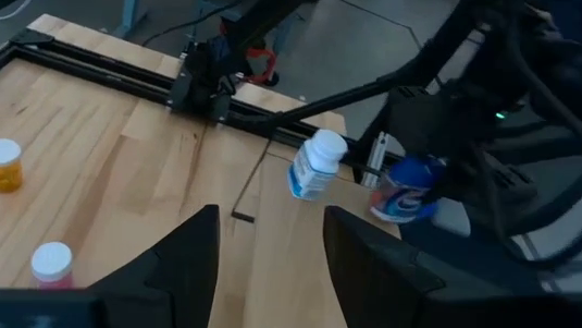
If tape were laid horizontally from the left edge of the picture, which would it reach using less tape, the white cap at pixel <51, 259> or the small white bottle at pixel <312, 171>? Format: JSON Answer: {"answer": "the white cap"}
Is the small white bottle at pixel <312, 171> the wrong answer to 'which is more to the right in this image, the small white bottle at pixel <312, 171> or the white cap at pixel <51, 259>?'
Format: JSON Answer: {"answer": "no"}
